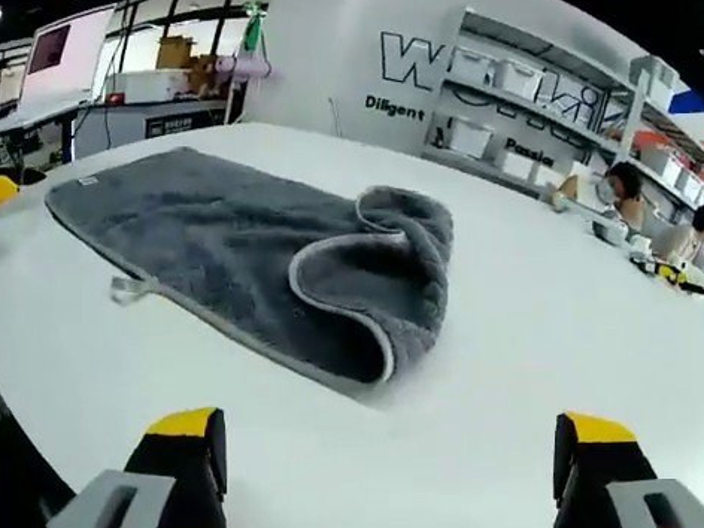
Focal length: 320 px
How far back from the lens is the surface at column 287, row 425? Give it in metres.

0.171 metres

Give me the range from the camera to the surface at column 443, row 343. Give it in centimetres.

26.8 centimetres

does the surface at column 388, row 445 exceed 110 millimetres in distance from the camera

yes

